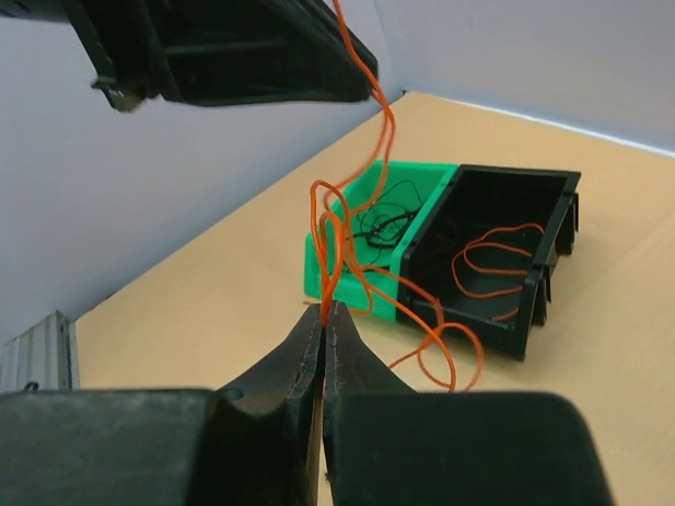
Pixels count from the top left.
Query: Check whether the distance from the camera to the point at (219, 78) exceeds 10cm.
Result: yes
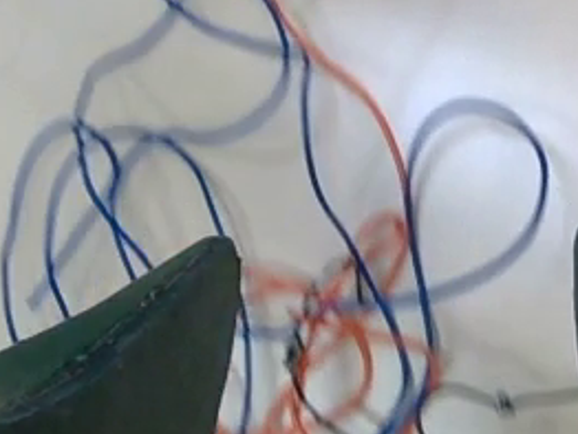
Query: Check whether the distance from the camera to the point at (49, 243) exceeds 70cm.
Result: no
